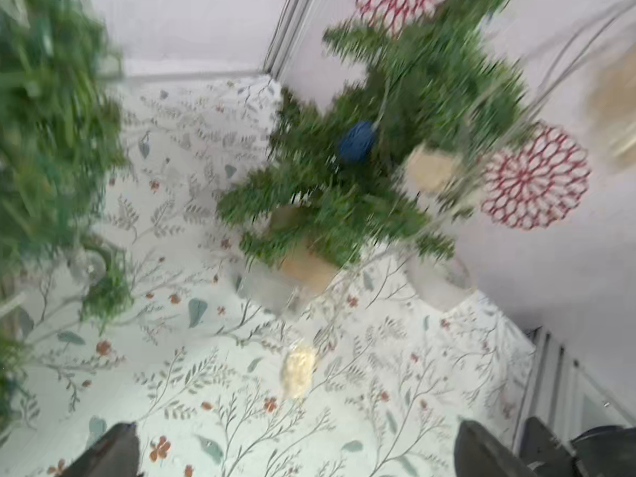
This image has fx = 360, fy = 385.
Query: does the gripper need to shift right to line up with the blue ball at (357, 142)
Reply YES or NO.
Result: YES
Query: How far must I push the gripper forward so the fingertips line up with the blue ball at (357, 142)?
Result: Roughly 0.236 m.
